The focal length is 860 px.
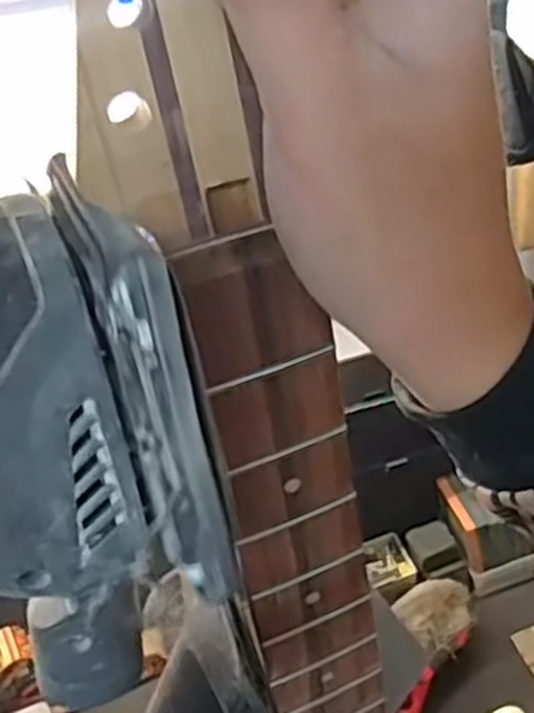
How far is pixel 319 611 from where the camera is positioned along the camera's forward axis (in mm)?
332

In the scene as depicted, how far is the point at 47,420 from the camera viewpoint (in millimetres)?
218

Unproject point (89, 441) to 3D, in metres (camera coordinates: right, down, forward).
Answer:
(-0.044, 0.022, 0.227)

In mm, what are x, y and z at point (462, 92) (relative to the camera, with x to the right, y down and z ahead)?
(49, -65, 210)

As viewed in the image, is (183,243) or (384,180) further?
(183,243)

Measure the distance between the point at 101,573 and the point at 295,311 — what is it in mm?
91

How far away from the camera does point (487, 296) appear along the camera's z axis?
23.3 centimetres

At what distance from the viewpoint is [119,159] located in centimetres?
22.2

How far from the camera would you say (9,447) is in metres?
0.219

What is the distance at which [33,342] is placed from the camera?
0.703ft

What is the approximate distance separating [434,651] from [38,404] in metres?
0.815

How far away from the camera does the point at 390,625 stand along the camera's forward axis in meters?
0.913

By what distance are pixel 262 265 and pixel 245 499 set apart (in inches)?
3.39

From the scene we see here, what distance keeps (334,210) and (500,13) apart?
19.01 inches

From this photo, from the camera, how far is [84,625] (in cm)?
28.6

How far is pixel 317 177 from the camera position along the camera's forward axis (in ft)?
0.691

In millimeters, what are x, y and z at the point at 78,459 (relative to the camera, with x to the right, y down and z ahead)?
(-47, 26, 228)

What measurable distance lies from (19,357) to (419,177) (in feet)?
0.347

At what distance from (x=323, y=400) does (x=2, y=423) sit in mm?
101
